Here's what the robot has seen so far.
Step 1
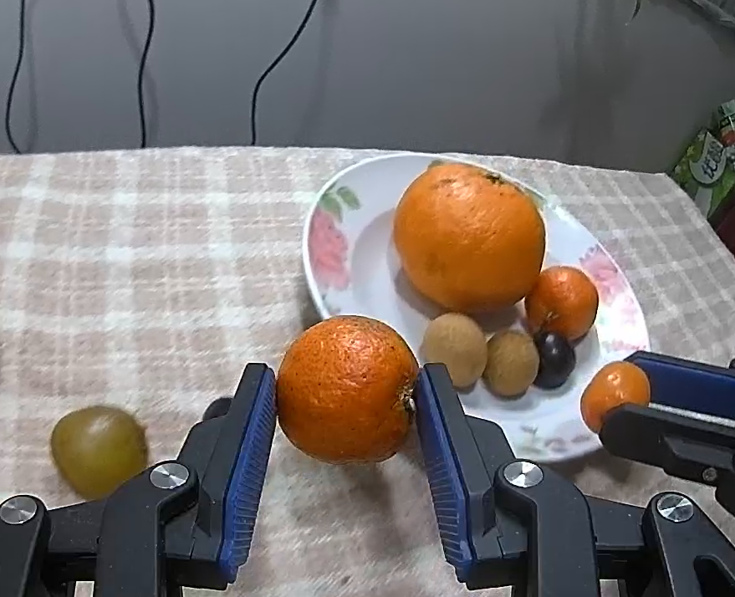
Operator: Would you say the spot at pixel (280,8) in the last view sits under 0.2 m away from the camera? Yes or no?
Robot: No
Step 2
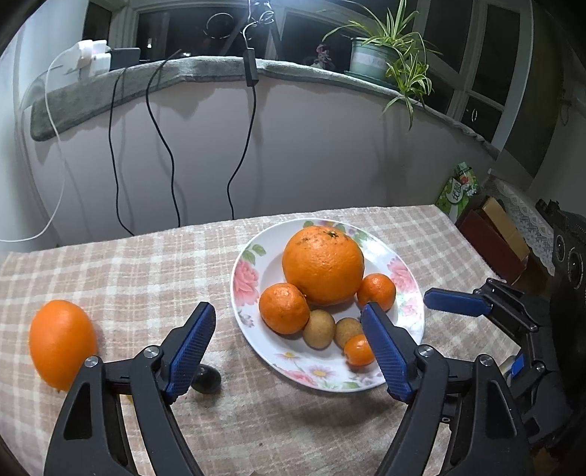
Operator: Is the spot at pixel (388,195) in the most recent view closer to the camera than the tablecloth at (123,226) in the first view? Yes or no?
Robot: No
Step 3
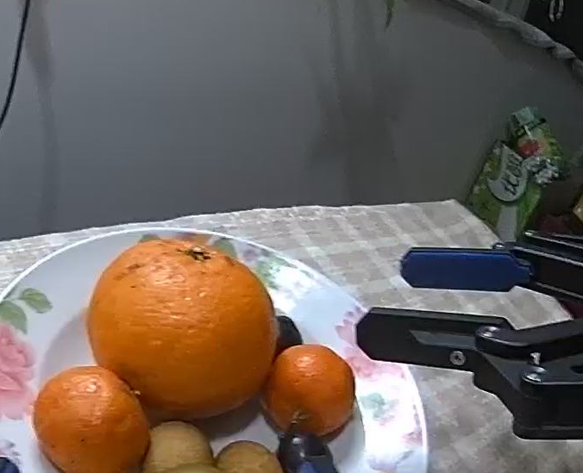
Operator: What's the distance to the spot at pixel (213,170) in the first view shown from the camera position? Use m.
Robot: 0.273 m
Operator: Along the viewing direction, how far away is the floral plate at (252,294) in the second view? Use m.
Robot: 0.183 m
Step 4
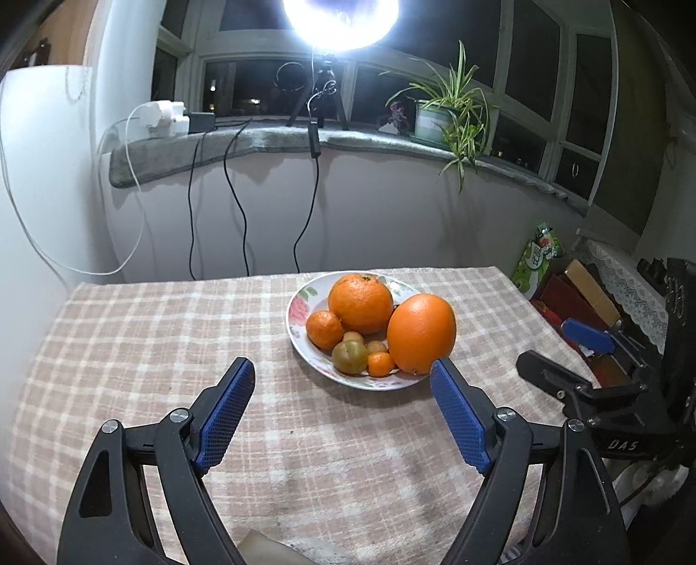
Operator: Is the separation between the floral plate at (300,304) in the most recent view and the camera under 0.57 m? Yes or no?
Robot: Yes
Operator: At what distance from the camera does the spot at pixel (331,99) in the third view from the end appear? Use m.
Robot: 0.384 m
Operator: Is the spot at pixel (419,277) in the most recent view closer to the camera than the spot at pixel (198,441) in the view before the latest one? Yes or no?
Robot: No
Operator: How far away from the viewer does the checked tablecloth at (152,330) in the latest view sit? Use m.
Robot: 0.267 m
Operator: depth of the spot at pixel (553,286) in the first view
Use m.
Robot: 0.238 m
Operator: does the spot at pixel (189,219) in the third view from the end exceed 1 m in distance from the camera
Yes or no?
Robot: No
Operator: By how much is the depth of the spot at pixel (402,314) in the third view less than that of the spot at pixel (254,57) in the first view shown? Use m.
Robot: 0.249 m
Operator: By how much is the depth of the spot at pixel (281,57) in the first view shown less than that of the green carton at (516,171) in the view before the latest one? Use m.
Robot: 0.378 m
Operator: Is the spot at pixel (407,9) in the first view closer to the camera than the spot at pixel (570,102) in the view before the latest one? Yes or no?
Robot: Yes
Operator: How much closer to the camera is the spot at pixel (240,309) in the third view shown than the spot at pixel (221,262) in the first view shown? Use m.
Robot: 0.049 m
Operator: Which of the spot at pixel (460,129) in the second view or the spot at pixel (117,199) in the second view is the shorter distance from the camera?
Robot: The spot at pixel (117,199) in the second view
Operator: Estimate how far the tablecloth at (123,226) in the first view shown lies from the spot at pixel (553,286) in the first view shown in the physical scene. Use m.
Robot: 0.211 m
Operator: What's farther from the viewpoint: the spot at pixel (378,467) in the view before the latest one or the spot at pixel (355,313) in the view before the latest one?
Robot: The spot at pixel (355,313) in the view before the latest one
